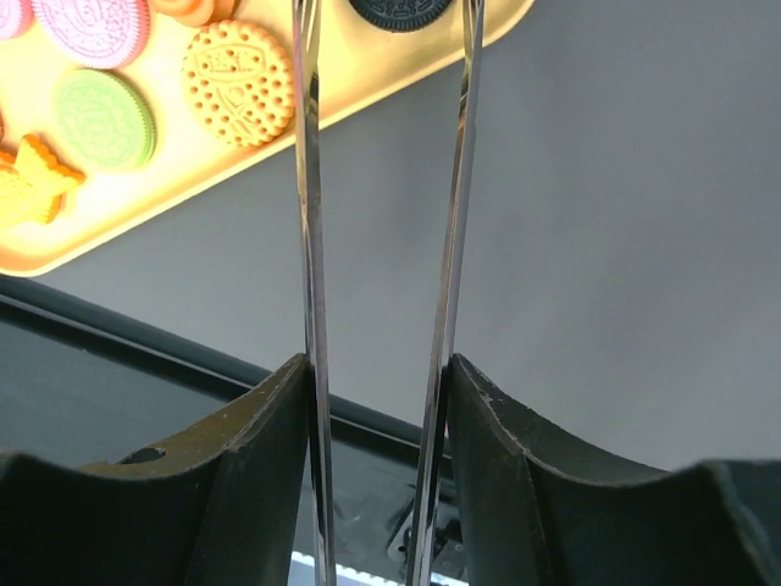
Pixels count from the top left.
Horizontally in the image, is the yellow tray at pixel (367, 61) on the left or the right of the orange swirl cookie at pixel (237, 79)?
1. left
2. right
2. right
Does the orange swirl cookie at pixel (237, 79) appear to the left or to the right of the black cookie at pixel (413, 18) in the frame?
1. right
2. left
2. left
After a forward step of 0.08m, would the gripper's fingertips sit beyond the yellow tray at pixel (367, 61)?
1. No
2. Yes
1. No
